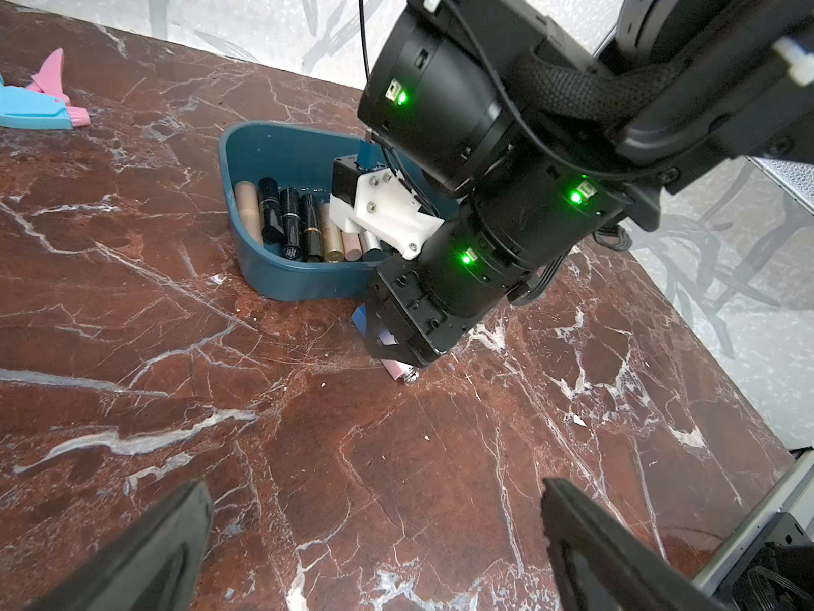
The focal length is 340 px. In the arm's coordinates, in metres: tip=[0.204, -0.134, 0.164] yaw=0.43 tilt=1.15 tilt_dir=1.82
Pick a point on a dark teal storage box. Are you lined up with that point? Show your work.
Dark teal storage box: at (291, 154)
Going straight down, the gripper lands at: (275, 543)
Offset right in the picture ≈ -0.042 m (as if seen from straight overhead; perspective puts the point's pixel right of the landing spot)
Offset up in the picture ≈ 0.310 m
Picture right, in the arm's axes = (cos(yaw), sin(yaw)) = (cos(0.43), sin(0.43)) = (0.909, 0.417)
Picture up, in the arm's axes = (-sin(yaw), cos(yaw)) = (-0.417, 0.909)
Move = offset right × picture right + offset up × picture up = -0.042 × (0.909, 0.417) + 0.310 × (-0.417, 0.909) = (-0.167, 0.264) m
Goal = tip + move = (0.204, -0.134) + (-0.167, 0.264) = (0.037, 0.130) m
Length of the move = √((-0.167)² + 0.264²) = 0.312 m
Lined up (within 0.02 m)? 0.312 ≥ 0.02, so no
